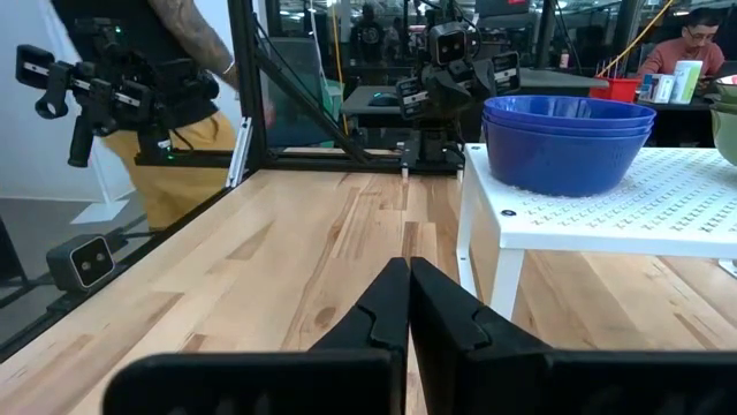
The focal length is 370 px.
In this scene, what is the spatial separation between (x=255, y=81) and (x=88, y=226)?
247.8 centimetres

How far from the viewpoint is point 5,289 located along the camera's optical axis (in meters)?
1.81

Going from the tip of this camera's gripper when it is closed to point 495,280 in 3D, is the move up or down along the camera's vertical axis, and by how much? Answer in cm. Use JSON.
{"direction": "down", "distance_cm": 2.7}

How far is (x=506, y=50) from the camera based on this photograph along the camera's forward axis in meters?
0.55

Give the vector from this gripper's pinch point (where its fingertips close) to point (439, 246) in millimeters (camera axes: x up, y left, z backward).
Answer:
(-30, -77, -379)

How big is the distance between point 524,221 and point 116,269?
43.3 centimetres

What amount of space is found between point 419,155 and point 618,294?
465 millimetres

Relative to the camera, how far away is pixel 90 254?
0.39 metres

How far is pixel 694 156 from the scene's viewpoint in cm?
36.7

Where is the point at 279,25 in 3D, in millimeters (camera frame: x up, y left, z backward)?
(1638, 835, -3351)

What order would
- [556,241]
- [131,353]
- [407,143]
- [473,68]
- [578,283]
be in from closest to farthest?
[556,241]
[131,353]
[578,283]
[473,68]
[407,143]

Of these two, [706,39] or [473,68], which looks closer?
[473,68]

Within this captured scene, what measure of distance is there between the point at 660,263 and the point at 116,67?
2.991 ft

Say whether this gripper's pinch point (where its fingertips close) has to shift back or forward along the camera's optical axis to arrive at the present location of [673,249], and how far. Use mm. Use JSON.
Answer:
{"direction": "forward", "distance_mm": 106}

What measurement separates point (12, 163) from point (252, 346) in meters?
3.50

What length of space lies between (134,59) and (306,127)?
0.36 m

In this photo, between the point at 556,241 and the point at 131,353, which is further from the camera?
the point at 131,353

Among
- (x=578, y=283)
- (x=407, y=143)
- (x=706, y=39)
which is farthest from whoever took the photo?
(x=706, y=39)

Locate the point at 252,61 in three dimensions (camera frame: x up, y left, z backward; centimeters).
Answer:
(28.4, 23.1, -72.3)

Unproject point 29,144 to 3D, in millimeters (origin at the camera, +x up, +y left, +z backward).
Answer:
(455, 2449, -2653)

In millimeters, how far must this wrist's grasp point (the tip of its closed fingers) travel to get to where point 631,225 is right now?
192

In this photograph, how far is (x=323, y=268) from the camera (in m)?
0.44

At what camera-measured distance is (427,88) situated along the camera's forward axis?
54.3cm

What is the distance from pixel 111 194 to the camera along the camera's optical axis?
2.88m

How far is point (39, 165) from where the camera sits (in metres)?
2.72

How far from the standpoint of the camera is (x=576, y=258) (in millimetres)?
455

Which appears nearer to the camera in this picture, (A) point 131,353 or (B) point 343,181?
(A) point 131,353
